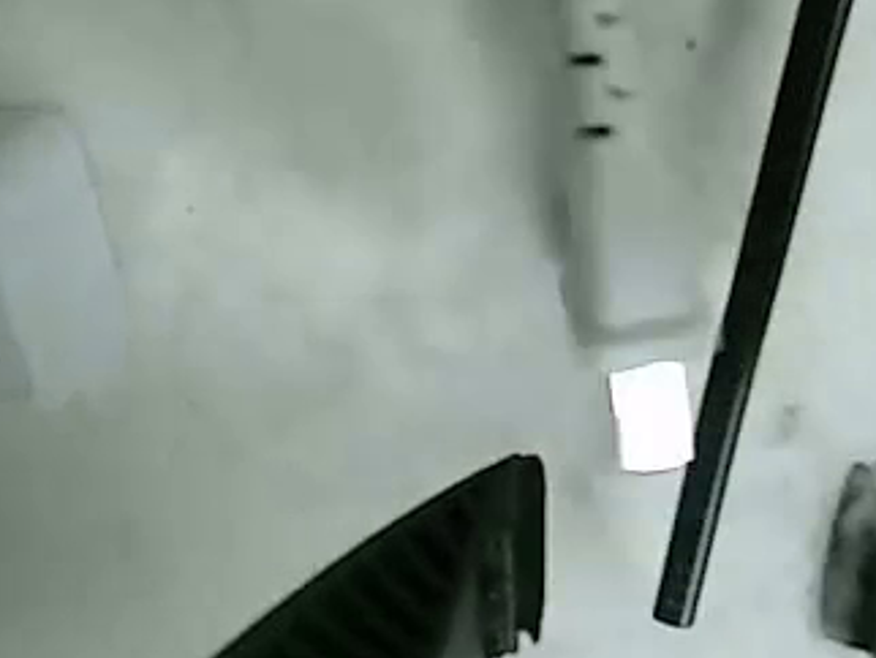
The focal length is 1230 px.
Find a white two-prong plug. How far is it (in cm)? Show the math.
Location: (629, 251)
Edge pixels: (568, 236), (681, 218)
Span in pixels = √((681 − 568)² + (236 − 218)²) = 114 px
Real span ≈ 1.4 cm
Depth = focal length × real span / span in pixels = 1230 × 1.4 / 114 = 15.1 cm
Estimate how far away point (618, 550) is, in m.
0.171
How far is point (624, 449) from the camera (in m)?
0.163
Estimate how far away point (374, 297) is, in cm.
15.4
